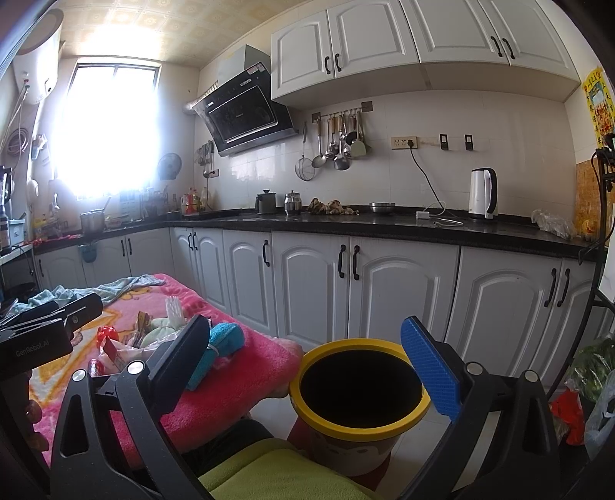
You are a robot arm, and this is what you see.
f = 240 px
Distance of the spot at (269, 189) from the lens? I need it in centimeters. The camera is 177.6 centimeters from the spot at (269, 189).
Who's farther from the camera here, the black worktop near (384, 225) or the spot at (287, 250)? Farther: the spot at (287, 250)
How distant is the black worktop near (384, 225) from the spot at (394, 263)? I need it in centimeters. Around 13.2 centimeters.
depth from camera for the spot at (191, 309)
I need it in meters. Estimated at 0.549 meters.
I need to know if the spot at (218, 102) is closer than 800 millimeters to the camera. no
